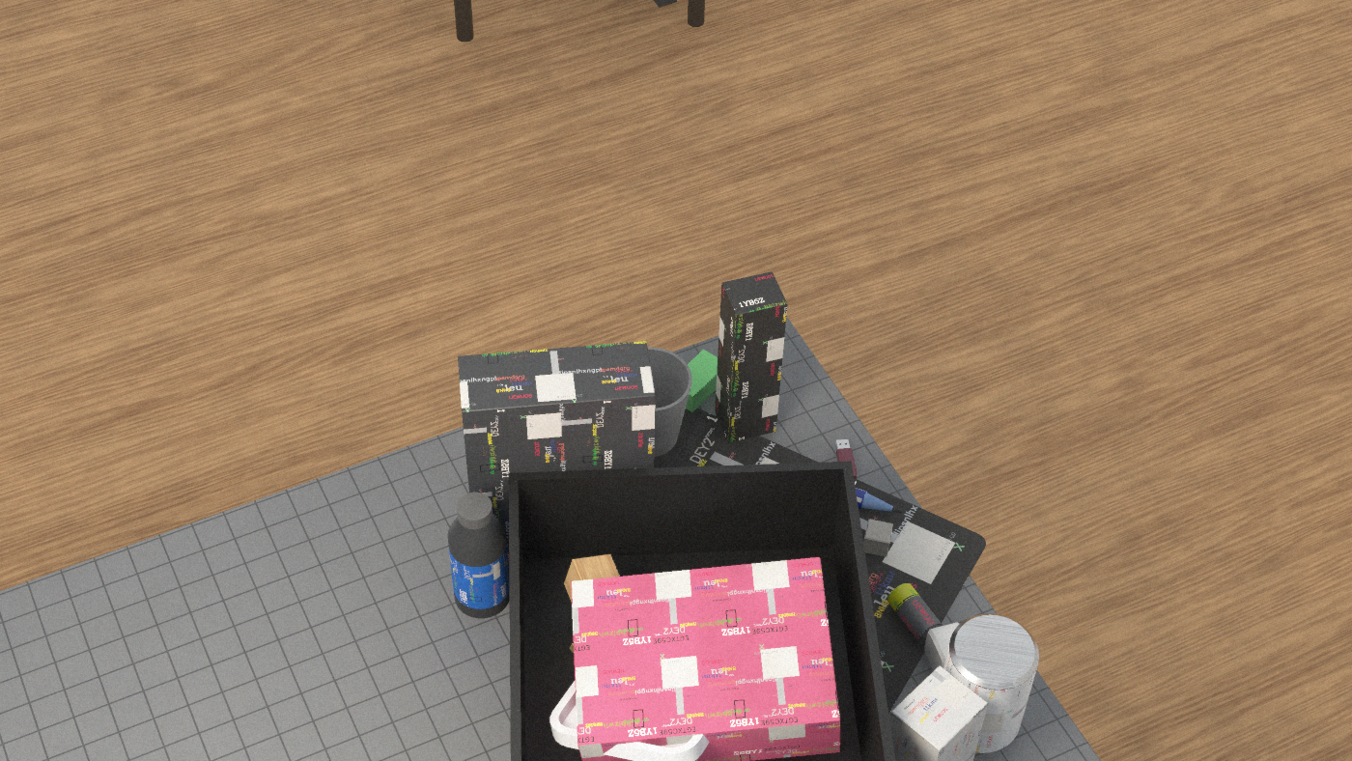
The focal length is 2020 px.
### Find the distance between the bottle at column 478, row 558 and the camera. [metres] Just the number.
1.73

### How far does the box at column 749, row 355 lie from the point of view of this shot, in metres? Just the number.
1.85

### Quick one: depth of the cube at column 878, row 537, in metres? Just the number.
1.84

### From this vantage point, how far off is the can at column 995, row 672, in metres? Just the number.
1.65

